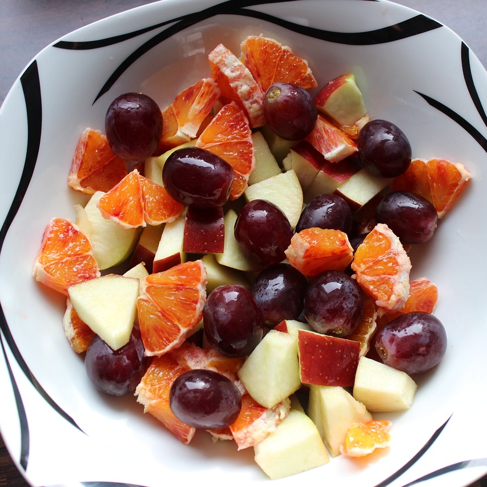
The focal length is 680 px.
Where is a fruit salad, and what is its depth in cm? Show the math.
Position in the image: (253, 258)
Endpoints: (139, 93), (366, 452)
Span in the image = sqrt((366 - 139)**2 + (452 - 93)**2) = 425 px
Physical span ~ 14.2 cm
Depth = focal length * physical span / span in the image = 680 * 14.2 / 425 = 22.7 cm
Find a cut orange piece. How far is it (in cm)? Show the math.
Position in the image: (230, 144)
Endpoints: (222, 107), (243, 192)
Span in the image = sqrt((243 - 222)**2 + (192 - 107)**2) = 88 px
Physical span ~ 3.1 cm
Depth = focal length * physical span / span in the image = 680 * 3.1 / 88 = 24.0 cm
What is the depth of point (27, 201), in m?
0.22
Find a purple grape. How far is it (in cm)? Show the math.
Position in the image: (232, 320)
Endpoints: (225, 286), (238, 356)
Span in the image = sqrt((238 - 225)**2 + (356 - 286)**2) = 71 px
Physical span ~ 2.2 cm
Depth = focal length * physical span / span in the image = 680 * 2.2 / 71 = 21.1 cm
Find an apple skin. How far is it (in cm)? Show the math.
Position in the image: (327, 359)
Endpoints: (298, 347), (355, 370)
Span in the image = sqrt((355 - 298)**2 + (370 - 347)**2) = 61 px
Physical span ~ 2.0 cm
Depth = focal length * physical span / span in the image = 680 * 2.0 / 61 = 22.3 cm
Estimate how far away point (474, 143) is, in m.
0.23
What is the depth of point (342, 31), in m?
0.23
